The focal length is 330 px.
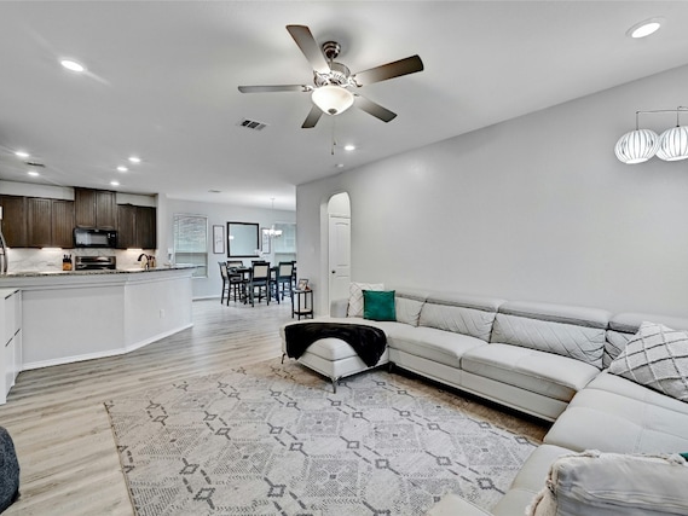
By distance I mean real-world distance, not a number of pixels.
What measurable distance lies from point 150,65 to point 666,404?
405cm

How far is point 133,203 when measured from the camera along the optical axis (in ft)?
25.1

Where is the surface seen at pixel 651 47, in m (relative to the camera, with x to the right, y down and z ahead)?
(2.10, -1.44, 2.27)

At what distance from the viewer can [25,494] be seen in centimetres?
187

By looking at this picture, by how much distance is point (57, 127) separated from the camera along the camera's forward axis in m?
3.67

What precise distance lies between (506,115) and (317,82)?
7.20 ft

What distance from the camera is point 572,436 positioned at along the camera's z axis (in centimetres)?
163

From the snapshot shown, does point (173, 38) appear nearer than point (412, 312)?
Yes

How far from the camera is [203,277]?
368 inches

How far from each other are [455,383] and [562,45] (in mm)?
2739

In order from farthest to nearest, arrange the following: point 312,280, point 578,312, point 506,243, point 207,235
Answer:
point 207,235 → point 312,280 → point 506,243 → point 578,312

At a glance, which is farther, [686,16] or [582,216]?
[582,216]

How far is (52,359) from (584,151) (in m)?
6.14

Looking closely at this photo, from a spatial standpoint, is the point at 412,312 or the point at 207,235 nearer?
the point at 412,312

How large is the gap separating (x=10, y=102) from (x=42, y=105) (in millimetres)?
240

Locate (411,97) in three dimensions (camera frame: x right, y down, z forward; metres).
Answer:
(0.60, -1.44, 2.97)

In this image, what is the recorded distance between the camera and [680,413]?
1.83m

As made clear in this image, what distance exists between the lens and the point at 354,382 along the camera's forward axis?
3.43 metres

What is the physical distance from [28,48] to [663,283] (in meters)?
4.93

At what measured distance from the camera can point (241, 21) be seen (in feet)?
6.46

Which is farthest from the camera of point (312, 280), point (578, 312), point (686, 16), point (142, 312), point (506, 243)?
point (312, 280)

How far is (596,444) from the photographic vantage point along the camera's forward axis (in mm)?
1571

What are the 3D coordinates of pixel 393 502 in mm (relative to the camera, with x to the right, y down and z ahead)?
(269, 1329, 1803)
